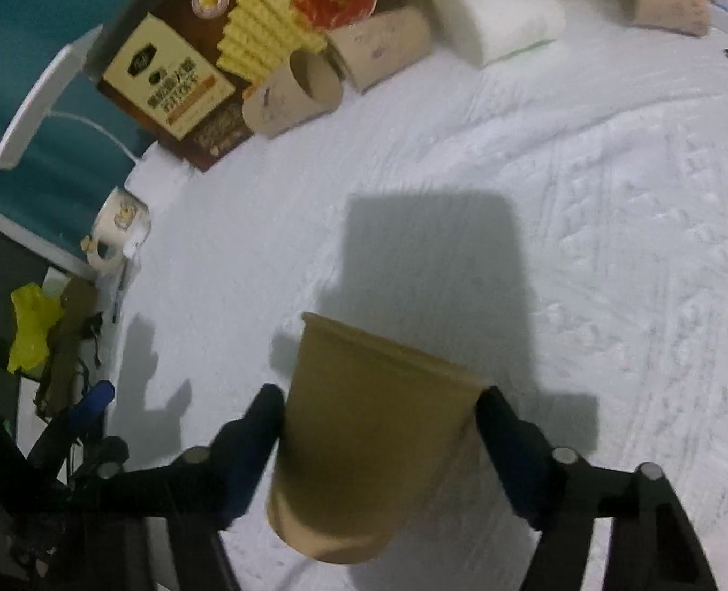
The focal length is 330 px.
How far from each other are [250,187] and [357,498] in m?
0.292

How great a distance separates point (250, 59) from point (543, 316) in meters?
0.359

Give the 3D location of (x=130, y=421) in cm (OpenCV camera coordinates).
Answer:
(-25.6, 13.5, 27.2)

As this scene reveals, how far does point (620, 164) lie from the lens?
12.3cm

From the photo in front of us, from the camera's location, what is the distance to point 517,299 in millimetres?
133

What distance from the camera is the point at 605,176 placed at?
0.416 feet

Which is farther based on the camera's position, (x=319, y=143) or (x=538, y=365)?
(x=319, y=143)

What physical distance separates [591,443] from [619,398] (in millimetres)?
21

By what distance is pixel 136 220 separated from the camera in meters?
0.442

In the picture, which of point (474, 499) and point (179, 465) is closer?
point (179, 465)

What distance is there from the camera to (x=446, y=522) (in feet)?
0.363

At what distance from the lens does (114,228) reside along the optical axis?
1.394 ft

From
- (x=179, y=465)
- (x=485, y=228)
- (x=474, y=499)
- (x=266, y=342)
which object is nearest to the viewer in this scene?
(x=179, y=465)

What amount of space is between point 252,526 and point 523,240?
8.68 inches

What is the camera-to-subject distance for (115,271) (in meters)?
0.454

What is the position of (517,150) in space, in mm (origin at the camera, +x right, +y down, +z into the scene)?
(87, -84, 161)

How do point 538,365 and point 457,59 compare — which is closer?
point 538,365

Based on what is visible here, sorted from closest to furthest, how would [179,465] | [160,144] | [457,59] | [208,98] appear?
[179,465]
[457,59]
[208,98]
[160,144]

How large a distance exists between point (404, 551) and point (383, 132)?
0.864 feet

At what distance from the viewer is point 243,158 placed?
13.57 inches

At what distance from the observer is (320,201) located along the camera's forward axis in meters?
0.229

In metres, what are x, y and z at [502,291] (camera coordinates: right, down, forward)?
(0.062, -0.002, 0.138)

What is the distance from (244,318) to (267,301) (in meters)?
0.024
